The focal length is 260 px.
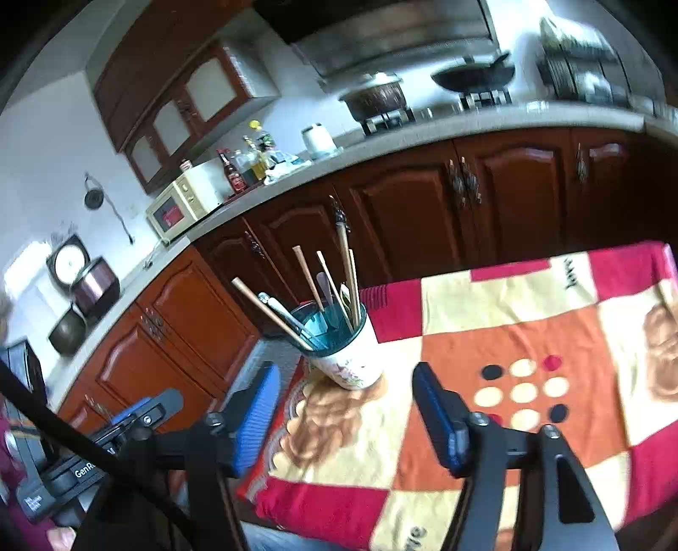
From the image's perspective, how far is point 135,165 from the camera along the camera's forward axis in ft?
3.86

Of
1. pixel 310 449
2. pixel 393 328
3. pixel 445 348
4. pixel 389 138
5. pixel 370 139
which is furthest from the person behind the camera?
pixel 370 139

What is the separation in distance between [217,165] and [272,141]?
58.8 centimetres

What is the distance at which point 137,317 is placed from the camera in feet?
2.77

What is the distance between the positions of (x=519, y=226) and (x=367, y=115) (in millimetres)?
648

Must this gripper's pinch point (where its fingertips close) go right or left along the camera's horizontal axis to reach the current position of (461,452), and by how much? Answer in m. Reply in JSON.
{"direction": "right", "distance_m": 0.036}

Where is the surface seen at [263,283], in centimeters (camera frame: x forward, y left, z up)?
(119.0, 36.9, 8.3)

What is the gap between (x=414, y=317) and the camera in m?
0.47

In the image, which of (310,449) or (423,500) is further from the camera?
(310,449)

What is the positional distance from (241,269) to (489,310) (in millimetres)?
1068

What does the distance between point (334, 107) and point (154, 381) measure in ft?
5.00

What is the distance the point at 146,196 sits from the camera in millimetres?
1327

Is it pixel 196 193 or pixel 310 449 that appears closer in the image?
pixel 310 449

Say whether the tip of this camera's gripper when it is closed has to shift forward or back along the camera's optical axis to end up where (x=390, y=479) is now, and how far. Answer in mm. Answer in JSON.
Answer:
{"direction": "forward", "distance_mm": 153}

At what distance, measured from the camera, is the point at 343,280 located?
3.481 feet

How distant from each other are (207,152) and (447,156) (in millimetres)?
1481

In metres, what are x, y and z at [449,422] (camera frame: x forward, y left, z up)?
(0.076, -0.036, -0.041)

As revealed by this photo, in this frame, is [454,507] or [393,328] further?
[393,328]

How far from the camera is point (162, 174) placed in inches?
47.20

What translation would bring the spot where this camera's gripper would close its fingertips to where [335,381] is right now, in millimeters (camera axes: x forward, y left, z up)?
(292, 12, -96)

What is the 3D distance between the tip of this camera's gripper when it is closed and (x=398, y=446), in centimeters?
26.2

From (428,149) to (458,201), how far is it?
187 millimetres

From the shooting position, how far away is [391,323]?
48.5 centimetres

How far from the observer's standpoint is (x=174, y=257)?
103.4 cm

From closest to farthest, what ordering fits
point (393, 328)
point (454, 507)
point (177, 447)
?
point (177, 447) < point (454, 507) < point (393, 328)

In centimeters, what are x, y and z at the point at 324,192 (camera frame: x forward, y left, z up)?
(81.2, 5.8, 36.1)

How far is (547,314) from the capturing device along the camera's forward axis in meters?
0.34
